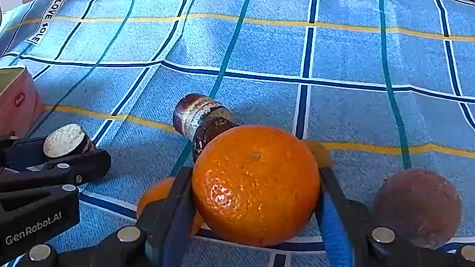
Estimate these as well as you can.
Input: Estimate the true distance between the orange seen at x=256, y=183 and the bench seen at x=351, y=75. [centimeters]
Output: 20.8 centimeters
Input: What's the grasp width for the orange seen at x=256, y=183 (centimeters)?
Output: 4.5 centimeters
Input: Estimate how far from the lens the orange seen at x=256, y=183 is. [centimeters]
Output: 9.8 centimeters
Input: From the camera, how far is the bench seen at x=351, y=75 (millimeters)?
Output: 280 millimeters
